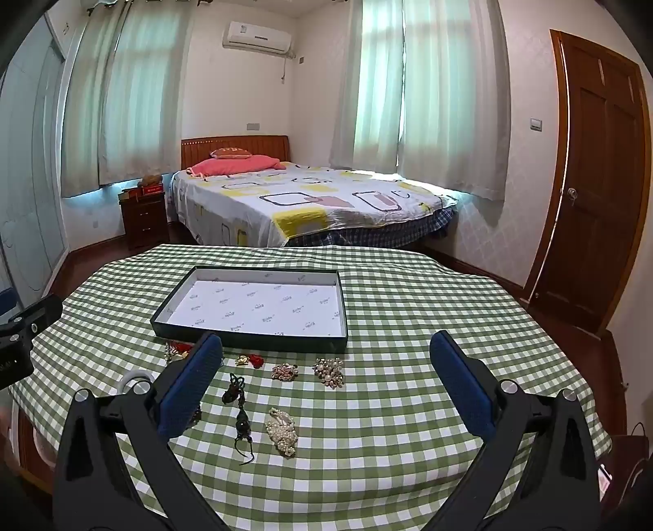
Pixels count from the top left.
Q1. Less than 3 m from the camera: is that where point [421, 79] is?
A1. yep

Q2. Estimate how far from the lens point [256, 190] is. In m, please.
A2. about 1.21 m

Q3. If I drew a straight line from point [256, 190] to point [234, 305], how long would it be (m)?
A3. about 0.90 m

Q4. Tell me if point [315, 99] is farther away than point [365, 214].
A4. yep

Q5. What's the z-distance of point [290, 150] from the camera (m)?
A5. about 2.94 m

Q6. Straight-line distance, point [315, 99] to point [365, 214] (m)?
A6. about 2.15 m

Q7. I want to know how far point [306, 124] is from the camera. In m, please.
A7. about 2.62 m

